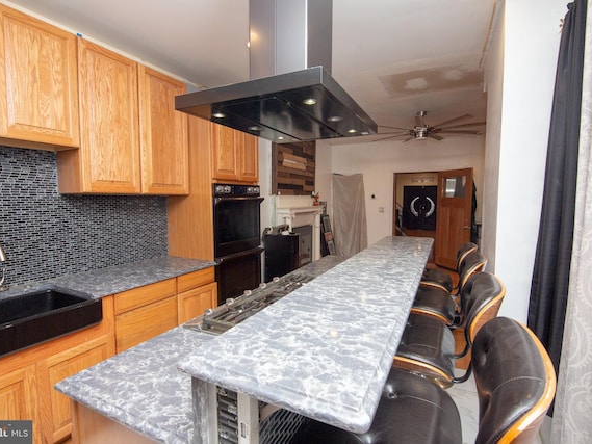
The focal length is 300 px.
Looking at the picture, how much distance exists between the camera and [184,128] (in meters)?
2.61

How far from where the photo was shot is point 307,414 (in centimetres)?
47

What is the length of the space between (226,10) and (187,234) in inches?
70.4

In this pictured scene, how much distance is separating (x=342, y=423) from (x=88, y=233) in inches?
96.1

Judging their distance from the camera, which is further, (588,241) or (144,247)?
(144,247)

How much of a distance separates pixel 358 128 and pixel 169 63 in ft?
6.38

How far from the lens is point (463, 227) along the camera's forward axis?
5175mm

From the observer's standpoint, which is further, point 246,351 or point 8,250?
point 8,250

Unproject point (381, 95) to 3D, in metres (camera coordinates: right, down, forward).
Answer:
(0.97, -1.44, 3.42)

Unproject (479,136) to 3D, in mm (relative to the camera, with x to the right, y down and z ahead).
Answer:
(3060, -1427, 5051)

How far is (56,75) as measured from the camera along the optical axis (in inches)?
69.9

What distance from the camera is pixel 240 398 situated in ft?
1.88

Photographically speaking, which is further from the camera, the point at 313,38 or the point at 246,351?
the point at 313,38

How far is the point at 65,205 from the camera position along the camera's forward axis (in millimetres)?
2102

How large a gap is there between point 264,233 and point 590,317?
2.91 m

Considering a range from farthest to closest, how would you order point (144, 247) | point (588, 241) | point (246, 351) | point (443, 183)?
point (443, 183) > point (144, 247) > point (588, 241) > point (246, 351)

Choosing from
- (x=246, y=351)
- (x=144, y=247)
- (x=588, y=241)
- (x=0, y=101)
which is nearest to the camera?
(x=246, y=351)

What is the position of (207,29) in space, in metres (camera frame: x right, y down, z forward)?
(-0.61, -1.32, 2.06)

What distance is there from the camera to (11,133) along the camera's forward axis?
62.5 inches

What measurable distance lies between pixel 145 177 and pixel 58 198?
566mm

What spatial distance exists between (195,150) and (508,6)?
238 centimetres

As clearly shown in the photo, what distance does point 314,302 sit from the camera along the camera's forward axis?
0.96 m

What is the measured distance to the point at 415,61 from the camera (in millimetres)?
2595
